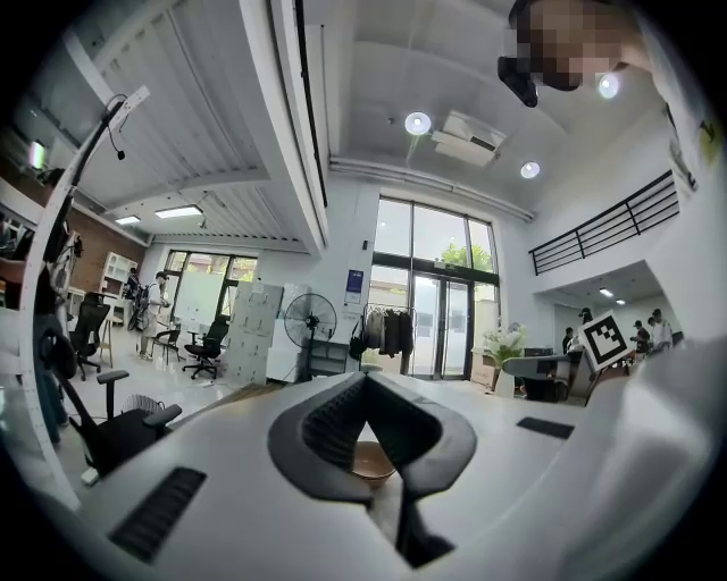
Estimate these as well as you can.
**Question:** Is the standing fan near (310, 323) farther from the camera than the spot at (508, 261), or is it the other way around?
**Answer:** spot at (508, 261)

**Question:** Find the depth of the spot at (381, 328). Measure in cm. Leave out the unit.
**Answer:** 304.0

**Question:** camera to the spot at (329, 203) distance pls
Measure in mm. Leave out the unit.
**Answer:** 3756

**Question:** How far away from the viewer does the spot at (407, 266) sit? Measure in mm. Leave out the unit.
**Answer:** 3830

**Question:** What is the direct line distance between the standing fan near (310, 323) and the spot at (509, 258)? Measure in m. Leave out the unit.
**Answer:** 5.294

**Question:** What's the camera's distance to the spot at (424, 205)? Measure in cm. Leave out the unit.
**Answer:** 433.1

